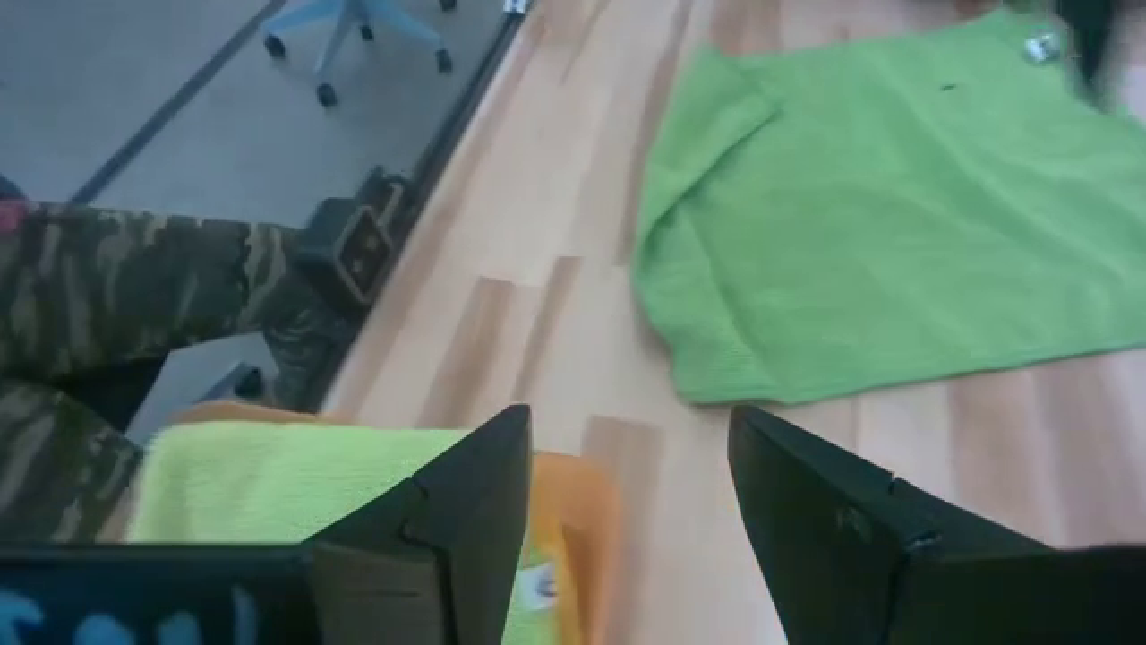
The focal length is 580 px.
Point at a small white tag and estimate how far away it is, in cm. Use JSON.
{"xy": [539, 576], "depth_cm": 20.9}
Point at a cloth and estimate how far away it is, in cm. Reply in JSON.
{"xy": [892, 223], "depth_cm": 36.3}
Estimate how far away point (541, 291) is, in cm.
34.7
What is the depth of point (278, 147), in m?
1.679
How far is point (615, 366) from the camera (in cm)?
31.7
